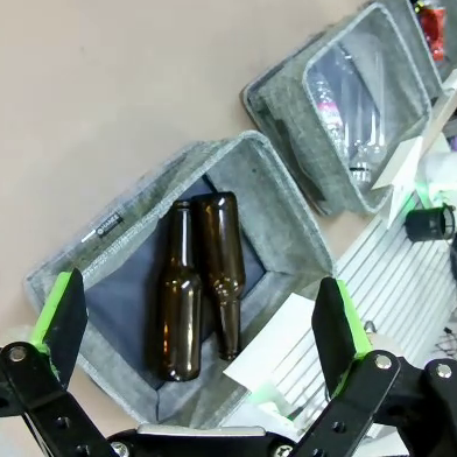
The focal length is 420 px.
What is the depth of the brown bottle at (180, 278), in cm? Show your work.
Real size ≈ 20.3 cm
Edges: (178, 380), (183, 202)
Size in the image = √((183 - 178)² + (380 - 202)²) = 178 px
Distance from the camera = focal length × real size / size in the image = 420 × 20.3 / 178 = 47.9 cm
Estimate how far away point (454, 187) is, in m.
0.87
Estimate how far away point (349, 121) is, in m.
0.64
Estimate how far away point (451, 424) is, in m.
0.07
